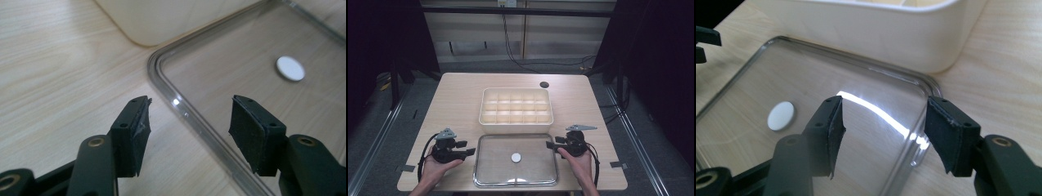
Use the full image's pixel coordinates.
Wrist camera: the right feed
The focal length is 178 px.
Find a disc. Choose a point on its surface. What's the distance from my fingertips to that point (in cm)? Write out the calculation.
Where the fingertips would meet: at (882, 108), depth ≈ 11.2 cm
Disc: at (780, 115), depth ≈ 20.0 cm
Forward = object depth − fingertip depth = 20.0 − 11.2 = 8.8 cm
Right of the fingertips ≈ -10.9 cm
Down from the fingertips ≈ 1.4 cm
Straight-line distance = √(forward² + right² + down²) = √(8.8² + (-10.9)² + 1.4²) = 14.1 cm
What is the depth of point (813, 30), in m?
0.215
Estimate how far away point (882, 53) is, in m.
0.178
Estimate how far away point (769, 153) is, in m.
0.186
